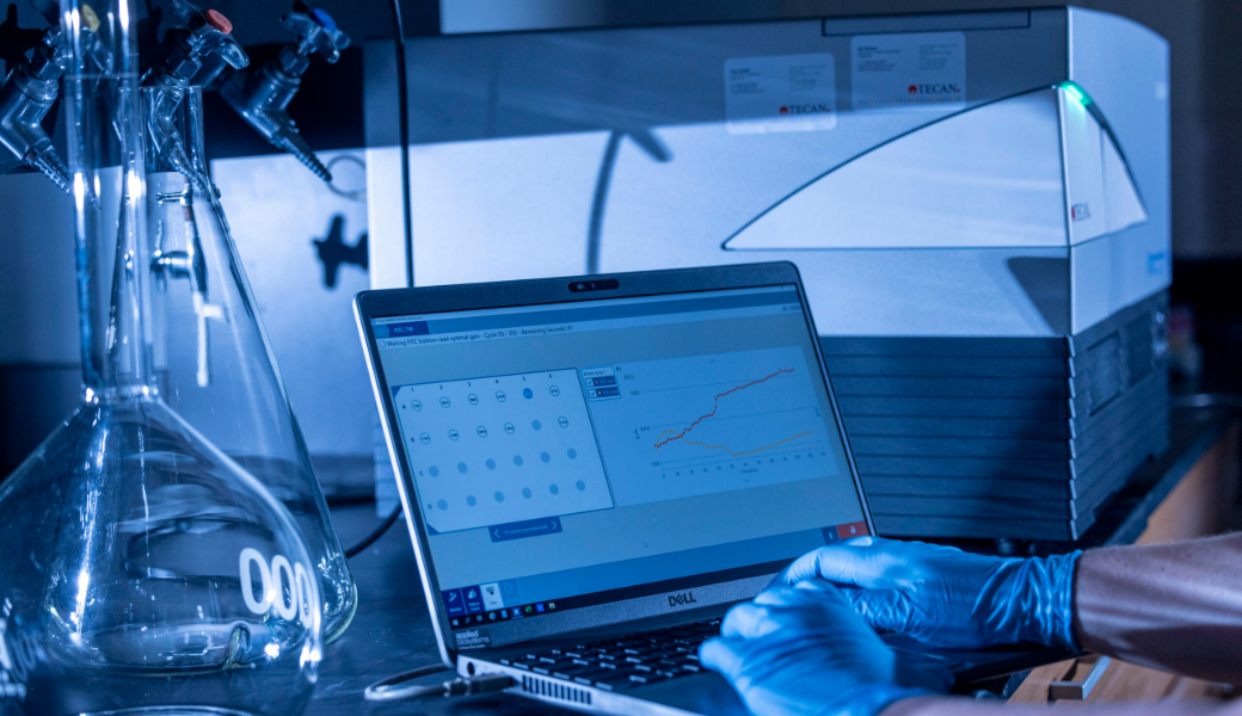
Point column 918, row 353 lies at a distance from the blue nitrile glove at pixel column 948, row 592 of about 24 cm.
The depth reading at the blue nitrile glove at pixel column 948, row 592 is 102 cm.
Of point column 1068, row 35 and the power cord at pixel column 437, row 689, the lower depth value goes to the power cord at pixel column 437, row 689.
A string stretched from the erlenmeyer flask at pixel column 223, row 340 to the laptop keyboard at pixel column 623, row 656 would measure 28 cm.
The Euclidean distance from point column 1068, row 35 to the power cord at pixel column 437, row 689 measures 61 cm.
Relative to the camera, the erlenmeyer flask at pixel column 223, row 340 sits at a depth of 97 cm.
